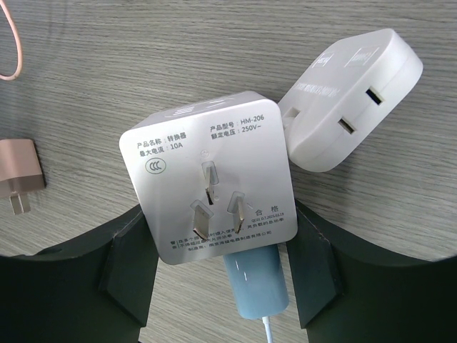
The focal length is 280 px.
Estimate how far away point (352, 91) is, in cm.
9.0
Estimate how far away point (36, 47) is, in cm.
22.4
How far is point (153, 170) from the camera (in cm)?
10.2
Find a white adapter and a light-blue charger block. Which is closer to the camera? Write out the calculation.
White adapter: at (360, 78), depth ≈ 8.9 cm
Light-blue charger block: at (254, 269), depth ≈ 12.6 cm
Comparison: 8.9 < 12.6
Answer: white adapter
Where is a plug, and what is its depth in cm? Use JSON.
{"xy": [21, 175], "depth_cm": 22.9}
